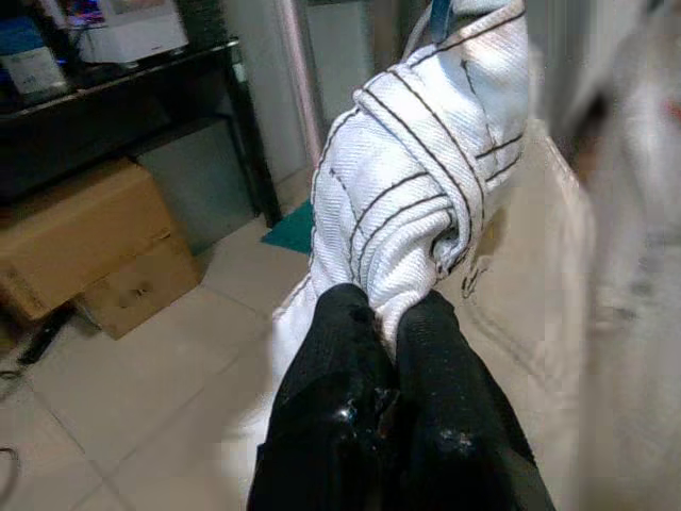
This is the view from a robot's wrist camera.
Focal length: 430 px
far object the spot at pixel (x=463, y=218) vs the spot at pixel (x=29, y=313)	The spot at pixel (x=29, y=313).
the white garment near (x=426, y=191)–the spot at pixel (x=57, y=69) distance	50.6 inches.
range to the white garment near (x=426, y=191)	3.6 inches.
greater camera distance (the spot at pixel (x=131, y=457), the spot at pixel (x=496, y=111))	The spot at pixel (x=131, y=457).
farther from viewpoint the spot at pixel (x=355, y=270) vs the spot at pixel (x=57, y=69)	The spot at pixel (x=57, y=69).
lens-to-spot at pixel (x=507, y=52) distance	3.7 inches.
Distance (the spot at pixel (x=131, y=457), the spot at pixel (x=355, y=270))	40.8 inches.
